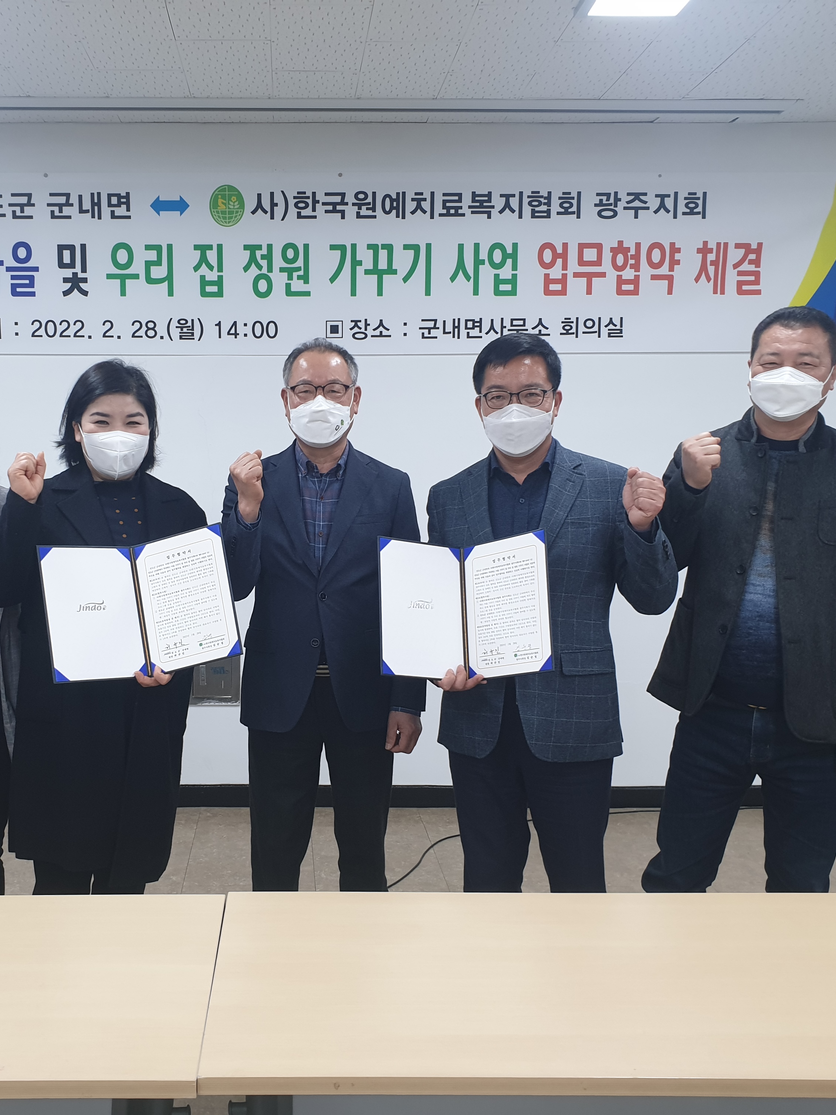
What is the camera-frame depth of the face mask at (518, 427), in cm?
245.0
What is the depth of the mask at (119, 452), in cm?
246.0
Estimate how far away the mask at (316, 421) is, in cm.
255.0
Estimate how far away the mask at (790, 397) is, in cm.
242.0
